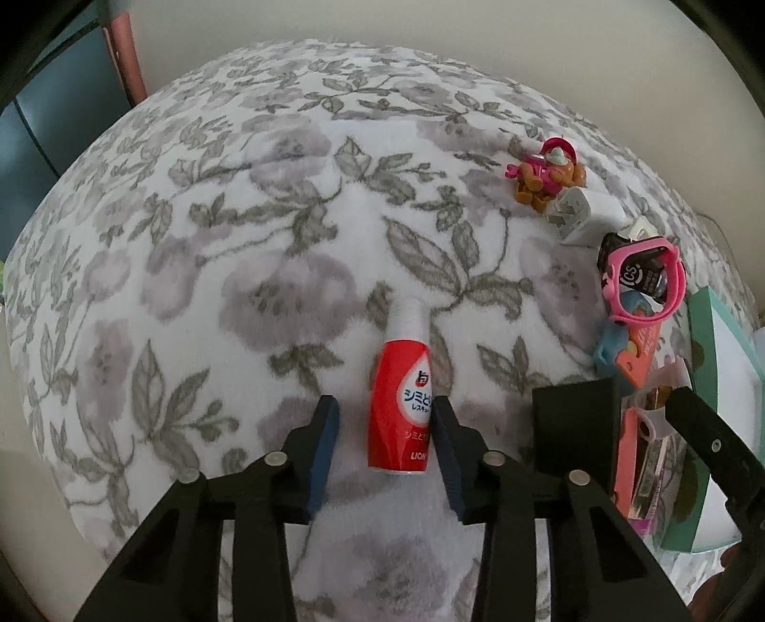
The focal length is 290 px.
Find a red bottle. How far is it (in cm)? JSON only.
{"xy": [400, 415], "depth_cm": 10.6}
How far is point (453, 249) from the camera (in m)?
0.159
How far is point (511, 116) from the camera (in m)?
0.238
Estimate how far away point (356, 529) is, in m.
0.105
